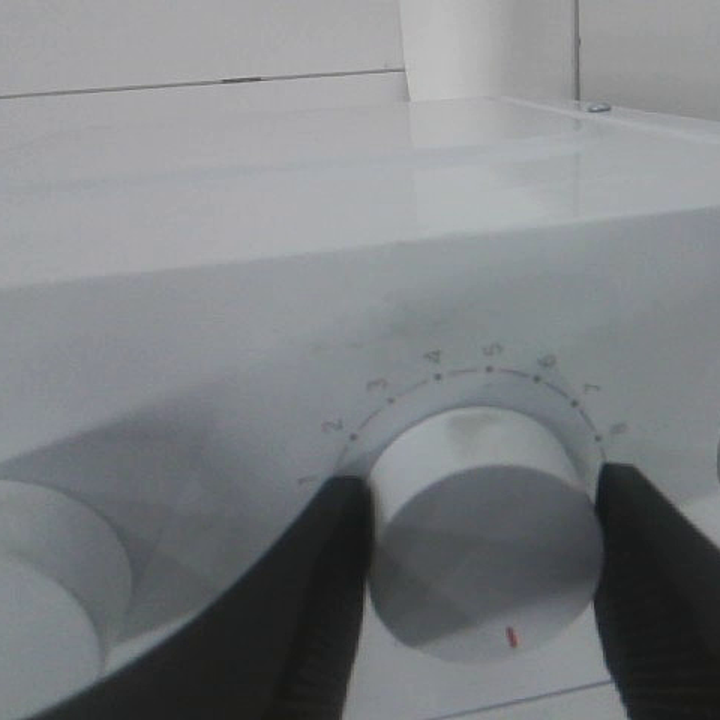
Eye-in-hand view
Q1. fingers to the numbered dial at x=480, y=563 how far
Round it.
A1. around 1 centimeter

